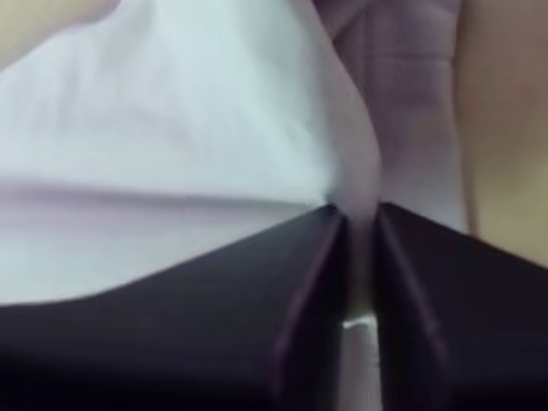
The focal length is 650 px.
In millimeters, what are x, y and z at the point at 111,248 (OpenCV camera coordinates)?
(-45, 13, 176)

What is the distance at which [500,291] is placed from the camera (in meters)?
0.063

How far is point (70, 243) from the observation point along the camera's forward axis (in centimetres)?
18.5

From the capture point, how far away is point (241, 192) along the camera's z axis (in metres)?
0.149

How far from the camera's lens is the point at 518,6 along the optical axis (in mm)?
133

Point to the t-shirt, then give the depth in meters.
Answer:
[160, 94], 0.158 meters

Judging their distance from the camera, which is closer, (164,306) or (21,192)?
(164,306)

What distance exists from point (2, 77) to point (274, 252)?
0.499ft

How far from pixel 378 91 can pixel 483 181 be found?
0.101 ft

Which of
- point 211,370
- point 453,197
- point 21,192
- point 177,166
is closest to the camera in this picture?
point 211,370

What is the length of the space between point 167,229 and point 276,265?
0.093m

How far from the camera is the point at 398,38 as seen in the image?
0.455ft

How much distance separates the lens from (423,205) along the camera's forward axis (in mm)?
140

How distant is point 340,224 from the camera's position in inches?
3.82

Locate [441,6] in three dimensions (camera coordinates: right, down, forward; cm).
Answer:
(3.8, -4.5, 13.7)

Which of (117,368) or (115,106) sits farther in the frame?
(115,106)

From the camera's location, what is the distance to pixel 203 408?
42 millimetres

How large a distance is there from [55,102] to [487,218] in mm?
123
